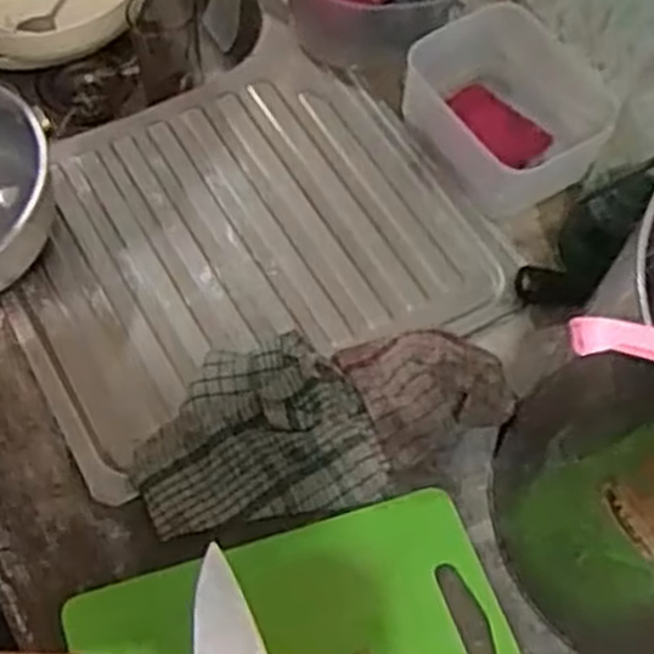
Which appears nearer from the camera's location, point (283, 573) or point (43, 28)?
point (283, 573)

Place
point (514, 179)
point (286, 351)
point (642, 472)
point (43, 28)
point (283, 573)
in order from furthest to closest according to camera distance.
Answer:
point (43, 28) > point (514, 179) > point (286, 351) > point (283, 573) > point (642, 472)

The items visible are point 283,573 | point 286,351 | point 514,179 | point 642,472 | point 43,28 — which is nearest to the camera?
point 642,472

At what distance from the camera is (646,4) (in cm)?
73.5

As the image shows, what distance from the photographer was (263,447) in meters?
0.670

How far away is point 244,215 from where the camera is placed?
80.8 cm

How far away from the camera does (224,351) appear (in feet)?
2.356

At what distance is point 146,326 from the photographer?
0.736m

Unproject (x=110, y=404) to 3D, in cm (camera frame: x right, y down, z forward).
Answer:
(-16.9, 6.0, 69.6)

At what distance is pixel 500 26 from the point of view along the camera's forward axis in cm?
83.6

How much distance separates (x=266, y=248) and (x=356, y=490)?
23.5 cm

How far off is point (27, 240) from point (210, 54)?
414 millimetres

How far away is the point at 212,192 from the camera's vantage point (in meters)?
0.809

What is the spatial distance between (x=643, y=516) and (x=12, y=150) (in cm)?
57.0

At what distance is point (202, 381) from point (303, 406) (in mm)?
82

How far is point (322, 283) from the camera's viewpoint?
30.93 inches

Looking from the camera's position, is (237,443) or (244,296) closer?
(237,443)

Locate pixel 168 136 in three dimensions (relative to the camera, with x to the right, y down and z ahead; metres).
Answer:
(-0.143, -0.170, 0.826)

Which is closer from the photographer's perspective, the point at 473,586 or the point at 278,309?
the point at 473,586

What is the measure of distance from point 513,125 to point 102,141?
0.366 metres

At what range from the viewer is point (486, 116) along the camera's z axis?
851 mm

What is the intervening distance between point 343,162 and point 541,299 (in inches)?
8.67

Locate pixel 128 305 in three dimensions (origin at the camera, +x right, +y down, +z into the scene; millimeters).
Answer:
(-164, -17, 744)
